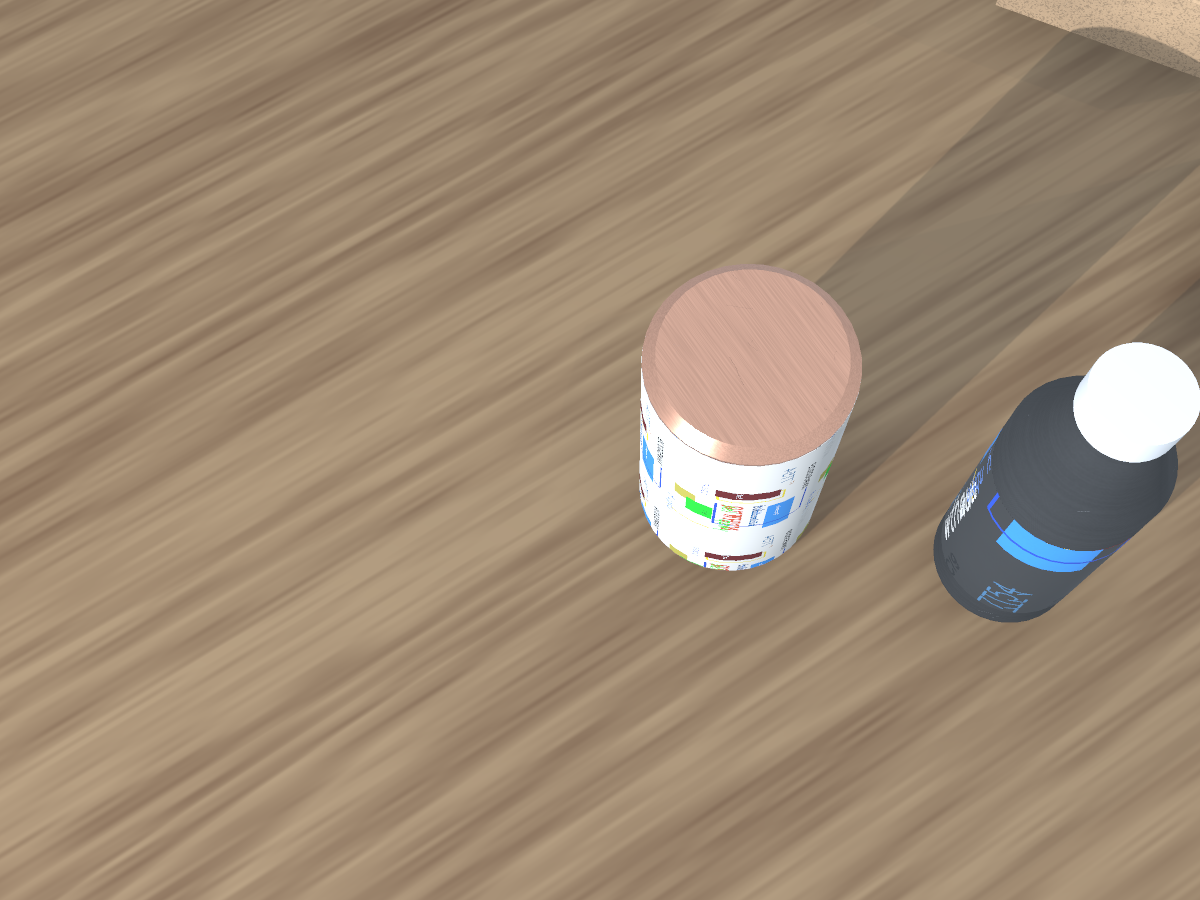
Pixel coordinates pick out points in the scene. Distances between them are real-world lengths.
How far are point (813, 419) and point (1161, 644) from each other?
0.618 feet

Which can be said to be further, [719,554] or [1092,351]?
[1092,351]

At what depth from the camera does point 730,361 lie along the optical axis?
421 mm

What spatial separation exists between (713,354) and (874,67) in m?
0.238

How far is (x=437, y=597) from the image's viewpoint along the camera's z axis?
523 millimetres

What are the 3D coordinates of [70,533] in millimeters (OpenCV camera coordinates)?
(-200, 31, 535)

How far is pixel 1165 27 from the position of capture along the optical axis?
57.8cm

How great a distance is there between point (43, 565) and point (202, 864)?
12.9cm

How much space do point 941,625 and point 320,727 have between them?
227 millimetres

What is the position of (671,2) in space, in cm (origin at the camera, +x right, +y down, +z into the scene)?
(3.1, -19.4, 61.4)

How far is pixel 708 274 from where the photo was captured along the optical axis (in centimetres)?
43.3

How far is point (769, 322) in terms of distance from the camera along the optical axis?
1.395 feet

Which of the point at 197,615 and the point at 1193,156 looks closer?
the point at 197,615

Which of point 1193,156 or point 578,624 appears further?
point 1193,156

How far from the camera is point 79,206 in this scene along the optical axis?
1.918ft

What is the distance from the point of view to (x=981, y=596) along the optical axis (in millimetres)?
498

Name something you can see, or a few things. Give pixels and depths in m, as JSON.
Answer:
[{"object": "can", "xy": [742, 412], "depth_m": 0.415}]

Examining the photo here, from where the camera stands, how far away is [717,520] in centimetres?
46.7
